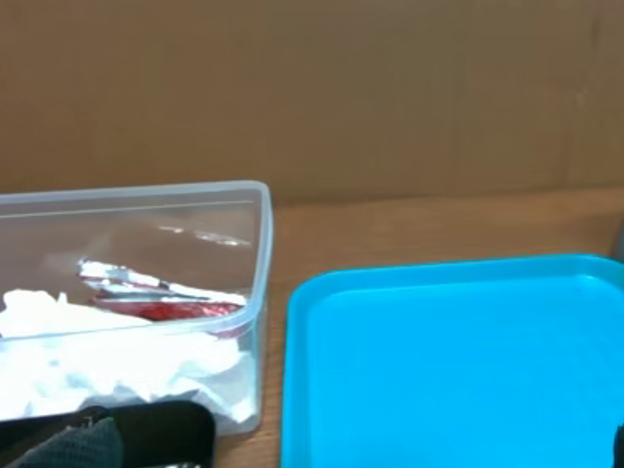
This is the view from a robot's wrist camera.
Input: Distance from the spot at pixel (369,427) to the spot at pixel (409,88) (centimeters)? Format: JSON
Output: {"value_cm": 37.9}
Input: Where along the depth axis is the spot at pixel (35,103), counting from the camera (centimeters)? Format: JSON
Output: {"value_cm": 58.8}
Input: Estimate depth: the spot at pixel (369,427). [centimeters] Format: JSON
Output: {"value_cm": 31.8}
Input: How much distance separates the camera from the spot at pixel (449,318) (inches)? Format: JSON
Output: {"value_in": 16.0}
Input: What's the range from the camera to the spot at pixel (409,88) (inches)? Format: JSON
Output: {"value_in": 22.2}
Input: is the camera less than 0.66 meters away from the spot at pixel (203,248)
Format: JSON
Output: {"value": true}
